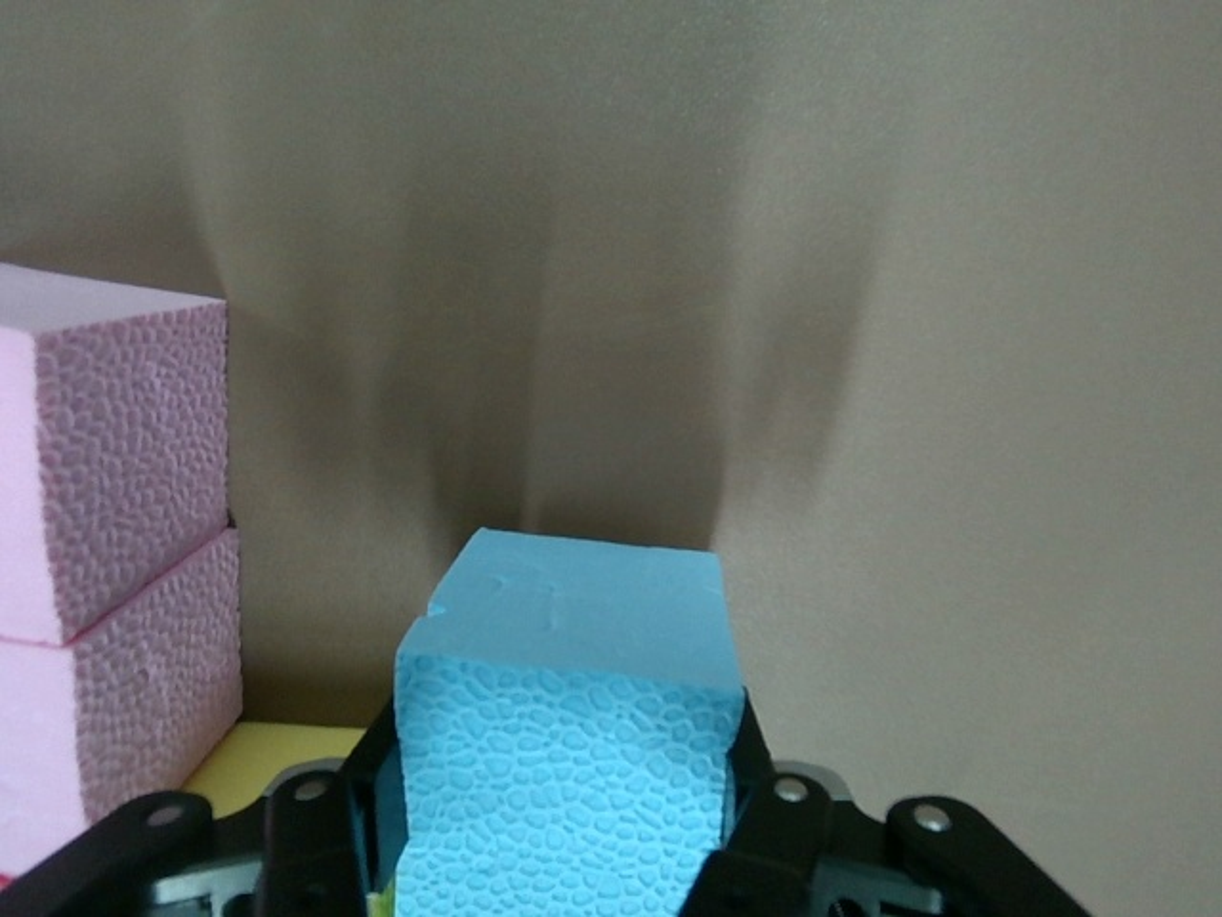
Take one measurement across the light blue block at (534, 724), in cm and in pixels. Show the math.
True size ≈ 5.6 cm
Edges: (398, 724), (737, 724)
Size in pixels = 737 - 398 = 339 px
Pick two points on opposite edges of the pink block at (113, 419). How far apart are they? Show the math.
True size ≈ 7.0 cm
Edges: (113, 285), (113, 606)
Size in pixels = 606 - 285 = 321 px
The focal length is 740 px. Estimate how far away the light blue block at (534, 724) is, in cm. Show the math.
Distance = focal length × true size / size in pixels = 740 × 5.6 / 339 = 12.2 cm
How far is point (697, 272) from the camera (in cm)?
16.9
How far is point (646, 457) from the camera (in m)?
0.183
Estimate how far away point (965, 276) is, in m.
0.167
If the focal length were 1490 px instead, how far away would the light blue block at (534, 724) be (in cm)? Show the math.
Distance = focal length × true size / size in pixels = 1490 × 5.6 / 339 = 24.6 cm
